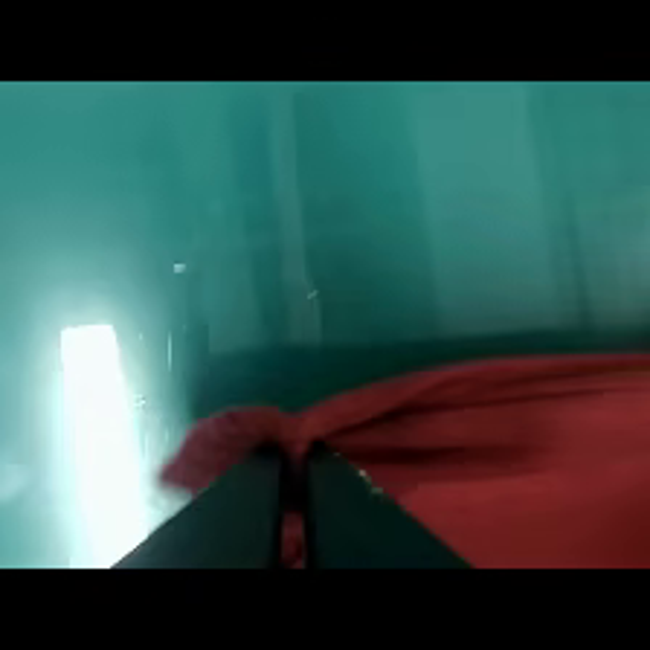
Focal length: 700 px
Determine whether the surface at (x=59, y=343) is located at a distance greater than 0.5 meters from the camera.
no
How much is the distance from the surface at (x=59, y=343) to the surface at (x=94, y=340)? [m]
approx 0.018 meters
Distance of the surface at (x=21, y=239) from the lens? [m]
Looks like 0.378 meters.
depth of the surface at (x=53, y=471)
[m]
The surface at (x=53, y=471) sits about 0.373 meters away.
